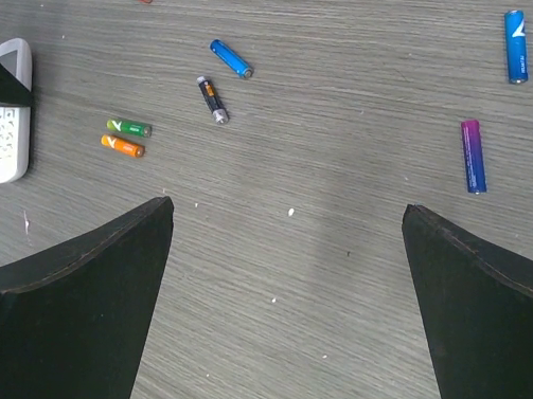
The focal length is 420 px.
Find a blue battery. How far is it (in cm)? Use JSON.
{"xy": [515, 22], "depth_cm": 23.9}
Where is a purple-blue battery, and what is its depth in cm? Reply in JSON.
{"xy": [469, 128], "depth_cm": 24.2}
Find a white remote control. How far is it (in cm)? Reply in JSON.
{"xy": [9, 123], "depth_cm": 39.0}
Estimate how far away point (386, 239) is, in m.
0.26
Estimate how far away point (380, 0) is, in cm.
28.3
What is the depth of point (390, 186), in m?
0.26
